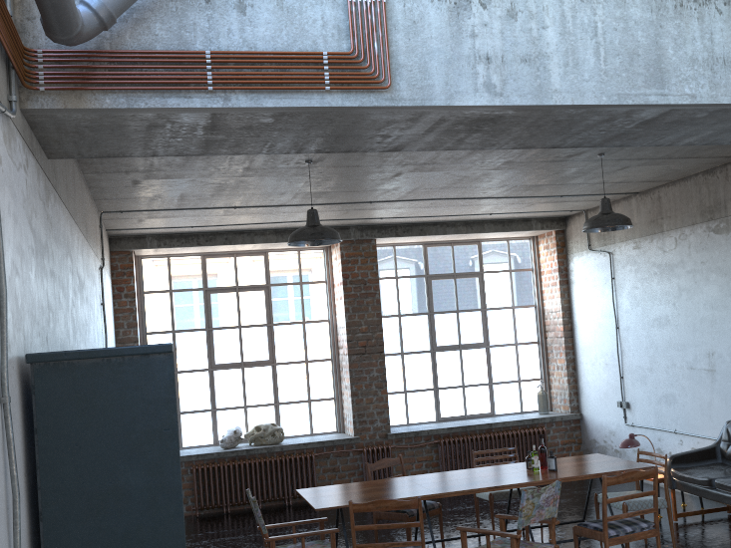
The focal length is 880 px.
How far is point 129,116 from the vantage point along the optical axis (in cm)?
438

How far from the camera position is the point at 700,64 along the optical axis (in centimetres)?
497

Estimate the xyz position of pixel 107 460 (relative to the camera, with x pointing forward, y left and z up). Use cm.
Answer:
(357, 104, -75)

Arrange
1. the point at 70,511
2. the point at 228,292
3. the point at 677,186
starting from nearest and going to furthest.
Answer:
the point at 70,511, the point at 677,186, the point at 228,292

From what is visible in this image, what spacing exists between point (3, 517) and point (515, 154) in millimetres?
6401

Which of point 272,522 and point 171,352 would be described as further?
point 272,522

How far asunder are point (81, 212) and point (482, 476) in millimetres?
4232

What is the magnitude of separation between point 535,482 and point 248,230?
6.38 m

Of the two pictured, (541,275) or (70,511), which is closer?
(70,511)

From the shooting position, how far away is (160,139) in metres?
4.91

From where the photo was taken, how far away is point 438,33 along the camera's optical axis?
4627 mm

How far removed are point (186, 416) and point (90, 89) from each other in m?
9.44

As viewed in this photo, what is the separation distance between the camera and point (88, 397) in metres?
3.57

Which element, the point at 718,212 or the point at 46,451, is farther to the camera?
the point at 718,212

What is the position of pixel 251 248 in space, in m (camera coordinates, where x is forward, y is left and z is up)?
(13.16, 1.68, 0.37)

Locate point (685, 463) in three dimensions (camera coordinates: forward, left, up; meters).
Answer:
(9.47, -3.48, -2.06)

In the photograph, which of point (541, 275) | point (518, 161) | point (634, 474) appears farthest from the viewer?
point (541, 275)

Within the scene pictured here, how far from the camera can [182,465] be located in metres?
12.2

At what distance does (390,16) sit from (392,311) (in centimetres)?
951

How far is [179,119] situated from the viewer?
4.50 meters

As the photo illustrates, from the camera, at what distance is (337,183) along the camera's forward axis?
9.37 m

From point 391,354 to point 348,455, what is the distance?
185 centimetres

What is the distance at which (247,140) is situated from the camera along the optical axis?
5.08 metres
